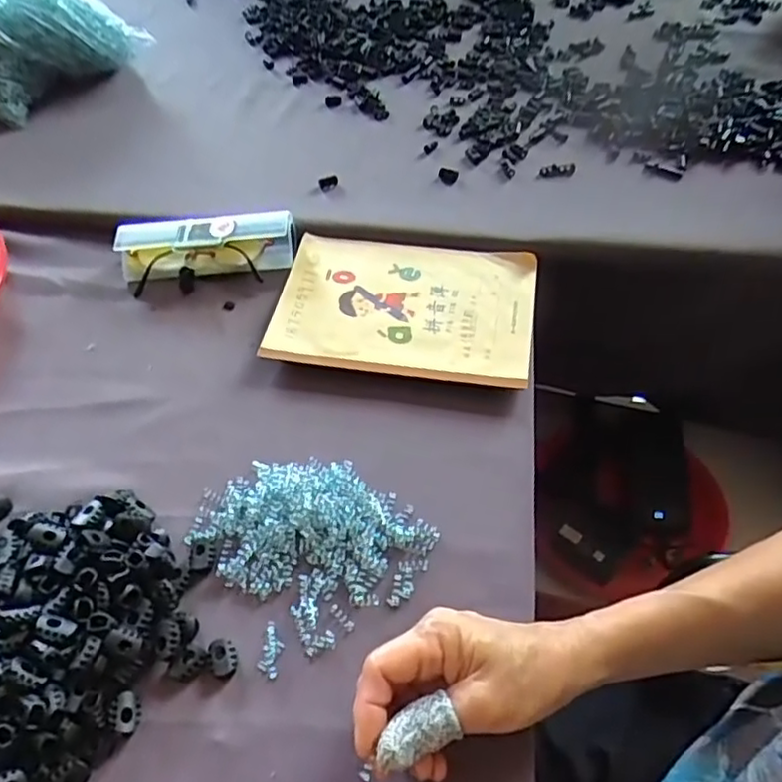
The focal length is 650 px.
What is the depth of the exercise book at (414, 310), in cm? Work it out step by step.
Edges: (277, 301), (533, 323)
True size ≈ 21.2 cm
Apparent size = √((533 − 277)² + (323 − 301)²) = 257 px
Distance from the camera = focal length × true size / apparent size = 650 × 21.2 / 257 = 53.6 cm
